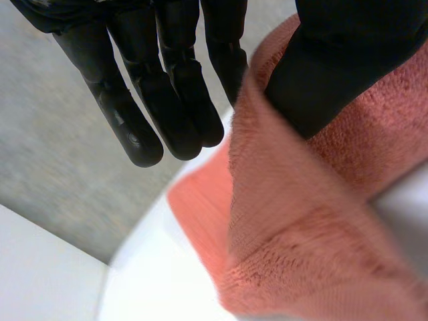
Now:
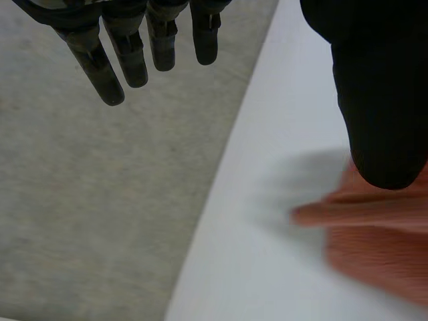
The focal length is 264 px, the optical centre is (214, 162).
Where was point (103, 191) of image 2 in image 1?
[101, 131]
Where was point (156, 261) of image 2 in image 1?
[126, 201]
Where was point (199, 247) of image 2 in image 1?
[163, 200]
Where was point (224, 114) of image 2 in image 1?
[221, 100]
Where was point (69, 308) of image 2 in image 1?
[48, 213]
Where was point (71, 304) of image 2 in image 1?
[50, 211]
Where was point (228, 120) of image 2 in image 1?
[222, 106]
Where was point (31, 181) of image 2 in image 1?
[45, 104]
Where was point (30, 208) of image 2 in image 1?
[39, 125]
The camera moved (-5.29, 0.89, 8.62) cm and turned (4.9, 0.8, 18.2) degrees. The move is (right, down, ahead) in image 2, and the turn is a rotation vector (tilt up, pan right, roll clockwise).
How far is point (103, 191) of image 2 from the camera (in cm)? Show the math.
In image 1: (101, 131)
Lens distortion: small
Without the rotation = (101, 131) rotated by (-4.9, -0.8, -18.2) degrees = (96, 191)
Disparity in x = 96 - 103 = -7 px, too small to triangulate
Estimated depth: about 48.2 cm
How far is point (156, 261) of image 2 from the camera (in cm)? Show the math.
In image 1: (126, 201)
Lens distortion: small
Without the rotation = (126, 201) rotated by (-4.9, -0.8, -18.2) degrees = (141, 251)
Disparity in x = 141 - 156 = -15 px
Pixels from centre = 141 - 214 = -73 px
Depth = (focal length * move right - pixels from centre * move ahead) / disparity = (264 * (-5.29) - (-73) * 8.62) / (-15) = (-1396.56 - (-629.26)) / (-15) = -767.3 / (-15) = 51.2 cm
